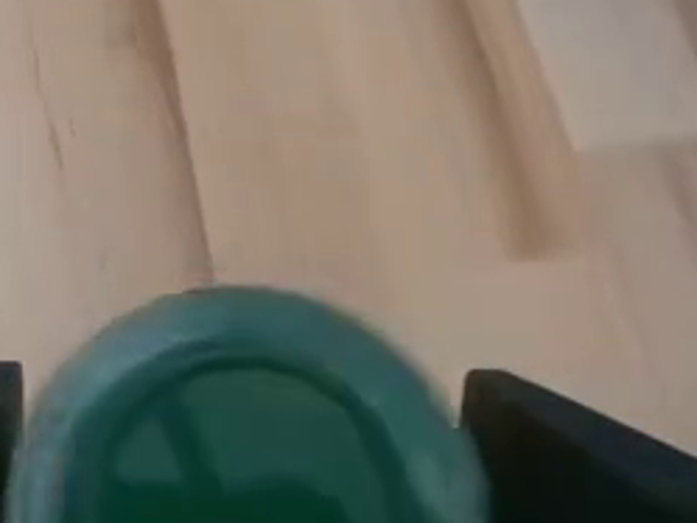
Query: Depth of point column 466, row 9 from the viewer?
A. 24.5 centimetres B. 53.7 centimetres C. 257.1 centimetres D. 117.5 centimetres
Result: A.
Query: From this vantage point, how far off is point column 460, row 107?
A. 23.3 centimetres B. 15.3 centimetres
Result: A.
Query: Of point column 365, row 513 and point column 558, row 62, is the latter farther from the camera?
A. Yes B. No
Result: A.
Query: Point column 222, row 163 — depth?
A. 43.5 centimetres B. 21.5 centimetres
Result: B.
